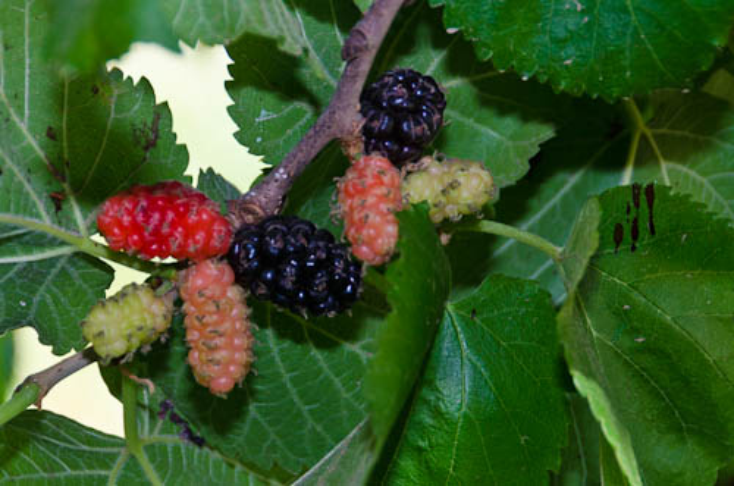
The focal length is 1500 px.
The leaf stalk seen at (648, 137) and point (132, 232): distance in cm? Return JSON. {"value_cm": 11.3}
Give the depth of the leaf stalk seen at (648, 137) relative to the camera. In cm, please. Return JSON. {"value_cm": 30.3}
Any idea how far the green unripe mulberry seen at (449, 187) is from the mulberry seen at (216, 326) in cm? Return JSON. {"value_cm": 4.4}
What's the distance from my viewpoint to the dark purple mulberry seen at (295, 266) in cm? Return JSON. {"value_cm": 24.1}
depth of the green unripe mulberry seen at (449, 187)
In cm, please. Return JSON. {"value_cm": 24.1}
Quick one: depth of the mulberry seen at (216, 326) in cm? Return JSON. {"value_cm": 24.0}
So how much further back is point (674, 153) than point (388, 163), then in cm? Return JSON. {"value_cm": 6.2}
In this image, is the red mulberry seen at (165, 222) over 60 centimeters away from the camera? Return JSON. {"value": false}
